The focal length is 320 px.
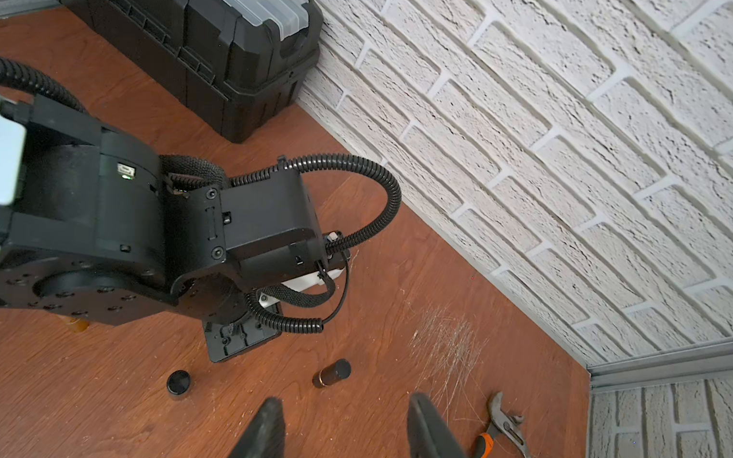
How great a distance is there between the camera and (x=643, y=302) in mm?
557

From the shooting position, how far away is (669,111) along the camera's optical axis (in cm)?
40.7

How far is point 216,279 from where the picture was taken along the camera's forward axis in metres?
0.200

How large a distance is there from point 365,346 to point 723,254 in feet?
1.653

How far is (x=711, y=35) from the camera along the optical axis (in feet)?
1.173

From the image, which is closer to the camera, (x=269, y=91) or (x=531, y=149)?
(x=269, y=91)

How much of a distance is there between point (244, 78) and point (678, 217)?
0.620 metres

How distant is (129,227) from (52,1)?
650mm

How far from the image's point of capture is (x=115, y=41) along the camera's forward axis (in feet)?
1.627

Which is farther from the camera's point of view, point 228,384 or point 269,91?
point 269,91

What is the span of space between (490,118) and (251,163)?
15.17 inches

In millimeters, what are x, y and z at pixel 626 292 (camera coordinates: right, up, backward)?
(434, -99, -561)

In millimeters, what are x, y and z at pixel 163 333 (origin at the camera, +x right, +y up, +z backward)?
(-235, -113, -364)

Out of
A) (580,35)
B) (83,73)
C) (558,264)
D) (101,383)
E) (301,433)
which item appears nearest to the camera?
(101,383)

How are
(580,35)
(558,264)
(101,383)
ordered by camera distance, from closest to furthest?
(101,383), (580,35), (558,264)

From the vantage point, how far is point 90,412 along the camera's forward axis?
0.307 m

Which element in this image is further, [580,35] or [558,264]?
[558,264]

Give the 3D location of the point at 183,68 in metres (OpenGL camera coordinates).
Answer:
(-0.262, 0.213, -0.452)

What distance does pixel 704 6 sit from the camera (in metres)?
0.349

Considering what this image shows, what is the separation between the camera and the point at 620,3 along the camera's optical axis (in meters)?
0.377

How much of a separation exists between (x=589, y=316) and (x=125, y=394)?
0.732 metres

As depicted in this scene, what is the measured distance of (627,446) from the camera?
556 mm

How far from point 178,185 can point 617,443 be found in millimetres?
760
